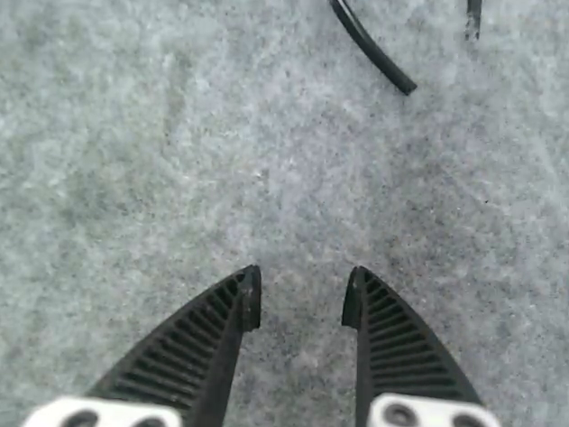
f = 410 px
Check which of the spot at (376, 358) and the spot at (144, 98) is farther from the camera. spot at (144, 98)
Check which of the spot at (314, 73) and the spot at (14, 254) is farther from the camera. spot at (314, 73)
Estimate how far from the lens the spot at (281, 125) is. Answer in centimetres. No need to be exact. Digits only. 14
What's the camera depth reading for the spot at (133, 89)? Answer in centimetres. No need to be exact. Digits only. 13
